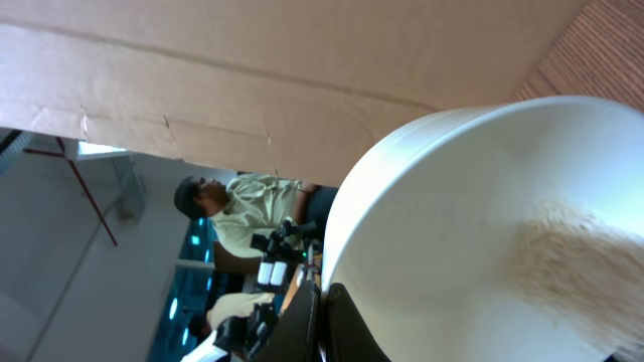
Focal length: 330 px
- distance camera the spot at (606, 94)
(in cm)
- Roughly 23.2 centimeters from the viewpoint.
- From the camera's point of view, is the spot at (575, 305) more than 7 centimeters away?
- Yes.
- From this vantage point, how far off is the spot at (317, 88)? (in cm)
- Its depth is about 32.1 centimeters.
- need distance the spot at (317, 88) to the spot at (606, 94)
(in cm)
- I get 22.8 centimeters.
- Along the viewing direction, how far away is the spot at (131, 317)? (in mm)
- Its depth is about 3121 millimeters.
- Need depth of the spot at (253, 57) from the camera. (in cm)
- It's about 29.9 centimeters away.
